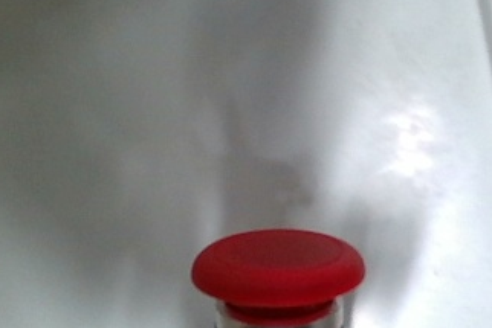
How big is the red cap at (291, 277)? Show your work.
Real size ~ 3.8 cm
Endpoints: (191, 277), (362, 277)
Size in pixels = 362 - 191 = 171 px
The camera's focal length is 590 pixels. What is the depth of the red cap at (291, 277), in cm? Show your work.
Distance from the camera = focal length * real size / size in pixels = 590 * 3.8 / 171 = 13.1 cm
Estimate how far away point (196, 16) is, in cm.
18.1
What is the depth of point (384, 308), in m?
0.198
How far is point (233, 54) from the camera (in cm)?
18.3
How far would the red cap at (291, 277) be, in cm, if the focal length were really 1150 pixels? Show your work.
Distance from the camera = focal length * real size / size in pixels = 1150 * 3.8 / 171 = 25.6 cm
